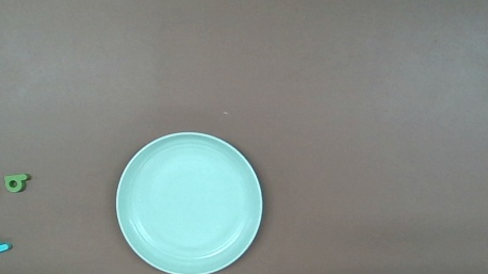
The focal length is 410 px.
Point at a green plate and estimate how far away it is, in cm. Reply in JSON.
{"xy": [188, 205], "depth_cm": 58.1}
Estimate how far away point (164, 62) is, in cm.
56.2
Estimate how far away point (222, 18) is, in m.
0.553
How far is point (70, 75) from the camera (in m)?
0.566
